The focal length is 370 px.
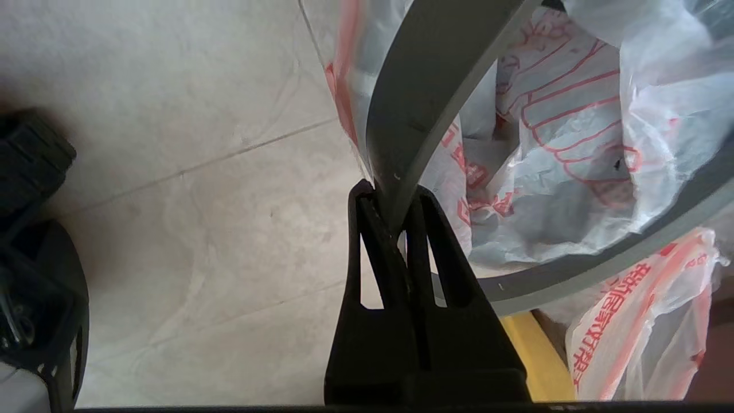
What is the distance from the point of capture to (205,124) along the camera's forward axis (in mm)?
440

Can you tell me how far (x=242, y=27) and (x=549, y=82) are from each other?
31.3 centimetres

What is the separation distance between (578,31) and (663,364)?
0.57 metres

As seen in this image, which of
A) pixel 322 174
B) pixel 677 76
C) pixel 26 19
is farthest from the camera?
pixel 322 174

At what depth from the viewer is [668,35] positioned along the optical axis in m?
0.17

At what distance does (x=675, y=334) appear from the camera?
574mm

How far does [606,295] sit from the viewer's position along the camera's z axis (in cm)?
54.3

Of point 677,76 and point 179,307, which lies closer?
point 677,76

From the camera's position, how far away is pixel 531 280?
20.3 centimetres

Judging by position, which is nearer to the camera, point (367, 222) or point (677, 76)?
point (367, 222)

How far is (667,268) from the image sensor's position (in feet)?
1.71

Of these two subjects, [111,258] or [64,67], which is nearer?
[64,67]

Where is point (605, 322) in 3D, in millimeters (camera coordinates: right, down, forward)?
(329, 163, 513)

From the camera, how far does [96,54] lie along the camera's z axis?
377 mm

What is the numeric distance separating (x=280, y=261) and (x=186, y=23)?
0.36 meters

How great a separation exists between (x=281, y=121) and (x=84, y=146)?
230mm

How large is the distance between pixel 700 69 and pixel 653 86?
0.72 inches

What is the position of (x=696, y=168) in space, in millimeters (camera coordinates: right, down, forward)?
(168, -19, 189)

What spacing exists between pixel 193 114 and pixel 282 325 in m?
0.44

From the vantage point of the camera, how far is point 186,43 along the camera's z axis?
1.259 feet

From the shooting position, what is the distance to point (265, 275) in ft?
2.02

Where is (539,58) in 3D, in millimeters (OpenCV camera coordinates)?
(98, -84, 212)

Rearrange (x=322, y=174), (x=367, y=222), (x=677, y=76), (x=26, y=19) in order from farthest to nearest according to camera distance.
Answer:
(x=322, y=174), (x=26, y=19), (x=677, y=76), (x=367, y=222)
